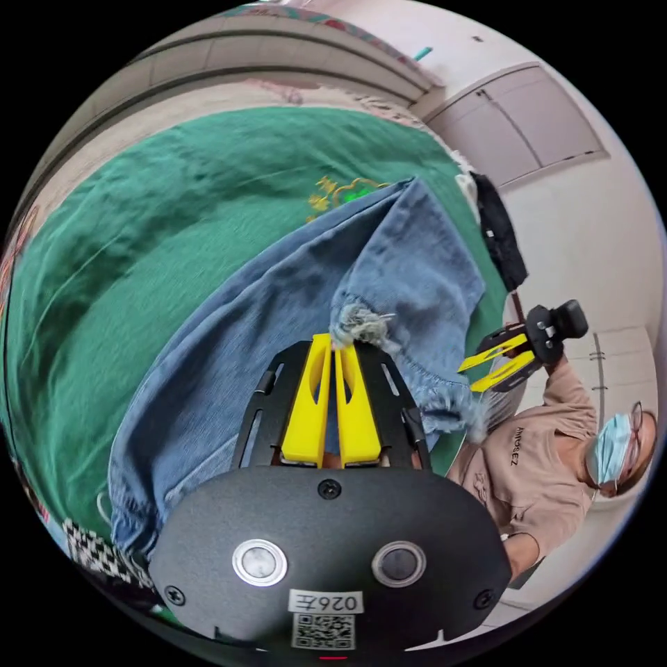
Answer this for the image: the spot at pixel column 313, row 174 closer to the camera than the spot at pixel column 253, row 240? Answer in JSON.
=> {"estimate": false}
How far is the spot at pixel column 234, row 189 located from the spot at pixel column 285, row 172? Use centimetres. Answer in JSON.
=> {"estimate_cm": 10.2}
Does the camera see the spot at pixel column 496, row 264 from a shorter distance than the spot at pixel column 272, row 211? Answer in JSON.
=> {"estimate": false}
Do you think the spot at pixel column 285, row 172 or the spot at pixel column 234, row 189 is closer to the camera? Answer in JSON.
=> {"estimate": "spot at pixel column 234, row 189"}
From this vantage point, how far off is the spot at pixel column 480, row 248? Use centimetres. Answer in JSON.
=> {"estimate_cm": 64.5}
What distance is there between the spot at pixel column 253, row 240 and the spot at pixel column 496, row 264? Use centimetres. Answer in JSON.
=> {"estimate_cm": 106.9}
